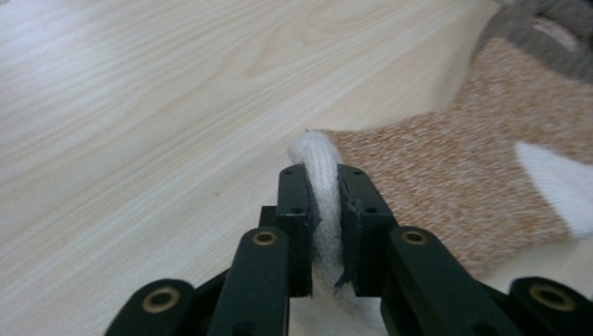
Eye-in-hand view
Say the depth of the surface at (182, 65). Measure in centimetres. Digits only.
20.9
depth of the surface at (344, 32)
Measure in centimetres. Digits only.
24.5
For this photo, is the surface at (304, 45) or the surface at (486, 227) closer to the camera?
surface at (486, 227)
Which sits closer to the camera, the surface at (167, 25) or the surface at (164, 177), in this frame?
surface at (164, 177)
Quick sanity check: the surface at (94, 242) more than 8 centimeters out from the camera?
yep
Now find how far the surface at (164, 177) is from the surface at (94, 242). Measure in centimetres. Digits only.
4.7
